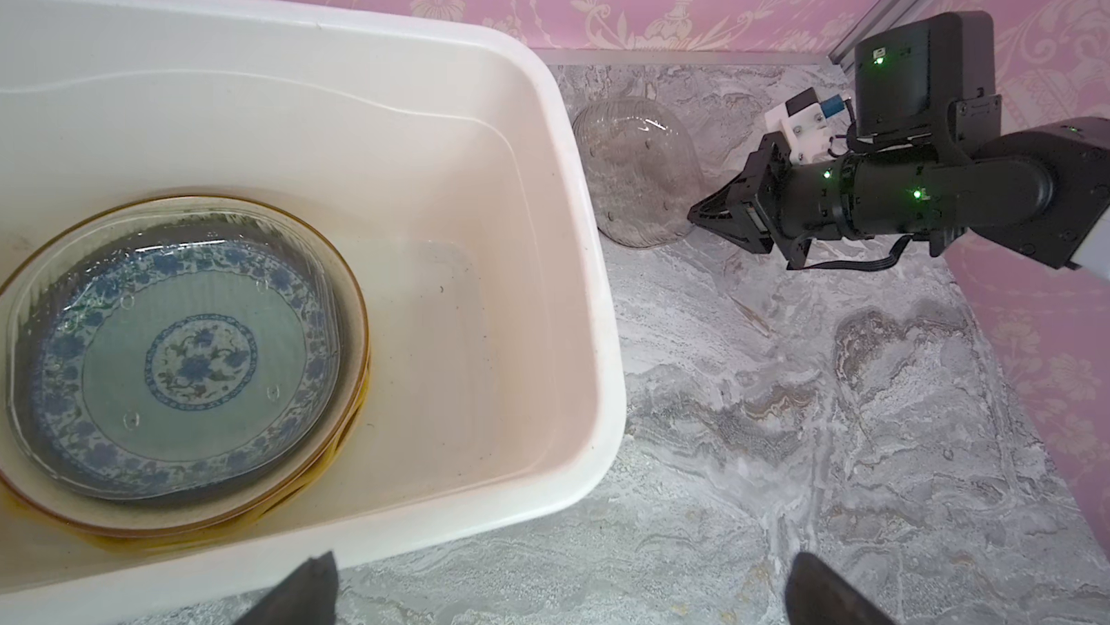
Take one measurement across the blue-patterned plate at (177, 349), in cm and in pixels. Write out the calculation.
Physical size ~ 15.0 cm
Opposite edges: (138, 232), (214, 494)
Size in the image = sqrt((214 - 138)**2 + (494 - 232)**2) = 273 px
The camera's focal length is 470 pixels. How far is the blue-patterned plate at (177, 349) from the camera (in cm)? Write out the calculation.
Distance from the camera = focal length * physical size / size in the image = 470 * 15.0 / 273 = 25.8 cm
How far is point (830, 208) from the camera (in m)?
0.35
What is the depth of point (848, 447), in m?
0.45
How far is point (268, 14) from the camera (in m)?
0.22
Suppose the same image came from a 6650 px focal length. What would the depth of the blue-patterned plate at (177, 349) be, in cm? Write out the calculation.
Distance from the camera = focal length * physical size / size in the image = 6650 * 15.0 / 273 = 365.4 cm
